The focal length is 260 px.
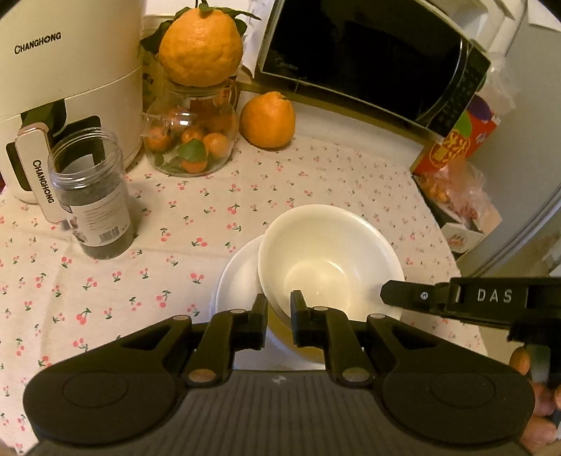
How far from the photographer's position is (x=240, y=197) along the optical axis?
0.342 meters

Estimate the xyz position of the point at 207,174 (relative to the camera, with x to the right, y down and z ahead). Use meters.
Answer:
(-0.098, -0.089, 0.346)

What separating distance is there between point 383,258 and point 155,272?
21.7 centimetres

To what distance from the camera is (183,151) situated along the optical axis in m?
0.312

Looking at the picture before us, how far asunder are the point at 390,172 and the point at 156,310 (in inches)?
20.49

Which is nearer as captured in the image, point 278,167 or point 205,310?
point 205,310

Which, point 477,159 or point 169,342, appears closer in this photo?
point 169,342

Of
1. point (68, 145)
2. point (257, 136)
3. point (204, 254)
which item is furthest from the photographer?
point (257, 136)

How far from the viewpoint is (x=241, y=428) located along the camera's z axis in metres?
0.041

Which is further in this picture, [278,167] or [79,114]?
[278,167]

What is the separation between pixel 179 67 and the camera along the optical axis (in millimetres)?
216

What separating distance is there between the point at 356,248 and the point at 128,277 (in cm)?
22.0

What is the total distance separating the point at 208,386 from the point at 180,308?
0.639 feet

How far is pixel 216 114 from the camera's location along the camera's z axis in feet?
1.049

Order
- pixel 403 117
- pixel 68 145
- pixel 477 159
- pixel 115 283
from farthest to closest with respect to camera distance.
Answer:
1. pixel 477 159
2. pixel 403 117
3. pixel 115 283
4. pixel 68 145

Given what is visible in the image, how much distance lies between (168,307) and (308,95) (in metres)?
0.447

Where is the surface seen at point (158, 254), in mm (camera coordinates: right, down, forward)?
(-128, 18, 257)

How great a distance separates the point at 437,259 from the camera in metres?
0.394

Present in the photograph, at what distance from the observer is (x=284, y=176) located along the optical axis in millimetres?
401

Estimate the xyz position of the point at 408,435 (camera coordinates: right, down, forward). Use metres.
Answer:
(0.026, 0.039, 0.036)

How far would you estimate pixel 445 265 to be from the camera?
0.388m

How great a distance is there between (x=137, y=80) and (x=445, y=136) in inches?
24.28

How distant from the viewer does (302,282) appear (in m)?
0.208
